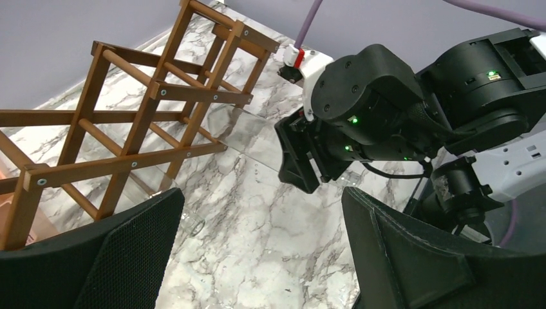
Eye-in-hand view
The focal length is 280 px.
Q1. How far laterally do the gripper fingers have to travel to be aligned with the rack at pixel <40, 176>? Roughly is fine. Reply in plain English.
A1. I'd say 218 millimeters left.

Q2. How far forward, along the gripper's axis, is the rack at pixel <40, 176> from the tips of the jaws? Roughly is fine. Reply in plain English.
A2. That'd be 77 millimeters.

